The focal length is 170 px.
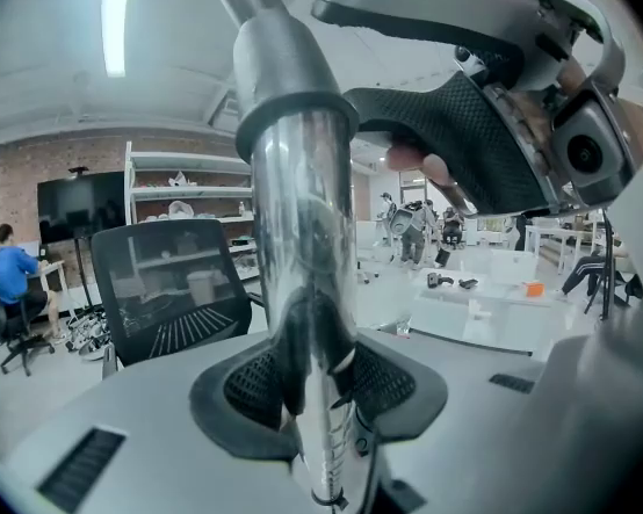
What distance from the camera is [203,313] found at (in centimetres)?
57.7

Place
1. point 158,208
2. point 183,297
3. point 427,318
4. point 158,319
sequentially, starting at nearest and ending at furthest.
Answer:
1. point 158,319
2. point 183,297
3. point 427,318
4. point 158,208

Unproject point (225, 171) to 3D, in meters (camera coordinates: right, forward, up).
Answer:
(-1.719, 2.703, 1.527)

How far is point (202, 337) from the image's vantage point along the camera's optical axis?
56.1cm

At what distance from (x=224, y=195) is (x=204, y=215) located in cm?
70.4

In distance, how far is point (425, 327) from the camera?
1.362 metres

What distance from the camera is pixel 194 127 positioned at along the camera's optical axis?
210.2cm

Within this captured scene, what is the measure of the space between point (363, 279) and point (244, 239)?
2.033 meters

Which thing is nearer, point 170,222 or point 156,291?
point 156,291

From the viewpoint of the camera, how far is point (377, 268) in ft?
11.167

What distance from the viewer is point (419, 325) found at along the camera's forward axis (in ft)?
4.643

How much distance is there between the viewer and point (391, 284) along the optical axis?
2.589 metres

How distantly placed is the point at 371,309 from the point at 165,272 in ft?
6.342

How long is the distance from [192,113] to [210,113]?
1.336 feet

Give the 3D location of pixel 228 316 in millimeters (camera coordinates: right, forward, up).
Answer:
(-369, 640, -241)

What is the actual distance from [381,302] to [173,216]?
9.361 feet

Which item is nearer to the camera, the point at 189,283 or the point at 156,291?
the point at 156,291

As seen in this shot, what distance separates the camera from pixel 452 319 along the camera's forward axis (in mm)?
1212

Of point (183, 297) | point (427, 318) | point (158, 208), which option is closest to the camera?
point (183, 297)

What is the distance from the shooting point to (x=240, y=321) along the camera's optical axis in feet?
2.234

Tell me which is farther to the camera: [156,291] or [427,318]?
[427,318]

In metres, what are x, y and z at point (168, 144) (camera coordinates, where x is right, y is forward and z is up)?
(-2.458, 1.946, 1.776)

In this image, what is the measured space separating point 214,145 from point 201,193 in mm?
1067
